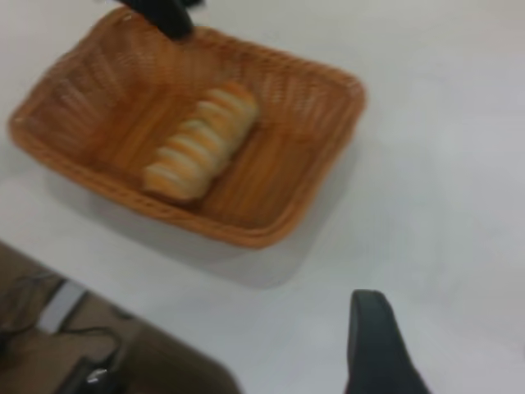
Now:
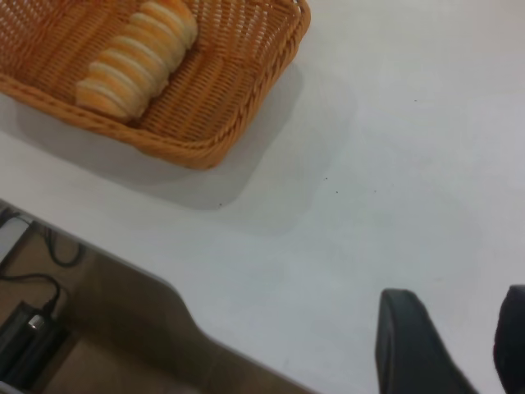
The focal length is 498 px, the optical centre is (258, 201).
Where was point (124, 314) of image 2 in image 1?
[181, 370]
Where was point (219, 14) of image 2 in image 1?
[278, 95]
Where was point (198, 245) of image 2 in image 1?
[258, 324]
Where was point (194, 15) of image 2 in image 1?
[255, 97]
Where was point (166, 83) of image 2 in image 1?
[228, 163]
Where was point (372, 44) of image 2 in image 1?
[428, 117]
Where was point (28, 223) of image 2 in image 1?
hidden
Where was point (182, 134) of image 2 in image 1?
[242, 212]
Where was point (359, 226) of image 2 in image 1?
[422, 308]
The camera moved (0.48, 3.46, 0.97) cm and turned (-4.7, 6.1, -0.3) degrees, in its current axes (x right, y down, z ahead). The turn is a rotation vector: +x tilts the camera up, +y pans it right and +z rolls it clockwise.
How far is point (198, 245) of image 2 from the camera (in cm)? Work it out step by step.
Match in image 1: (258, 324)
Lens distortion: small
Without the rotation = (258, 324) rotated by (4.7, -6.1, 0.3) degrees = (205, 282)
Disparity in y = 282 - 245 = 37 px
Pixels from centre = 282 - 201 = 81 px
Depth = (focal length · move down - pixels from centre · move ahead) / disparity = (498 · 3.46 - 81 · 0.97) / 37 = (1723.08 - 78.57) / 37 = 1644.51 / 37 = 44.4 cm
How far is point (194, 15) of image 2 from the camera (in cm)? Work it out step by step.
Match in image 1: (255, 97)
Lens distortion: small
Without the rotation = (255, 97) rotated by (4.7, -6.1, 0.3) degrees = (202, 53)
Disparity in y = 53 - 15 = 38 px
Pixels from centre = 53 - 201 = -148 px
Depth = (focal length · move down - pixels from centre · move ahead) / disparity = (498 · 3.46 - (-148) · 0.97) / 38 = (1723.08 - (-143.56)) / 38 = 1866.64 / 38 = 49.1 cm
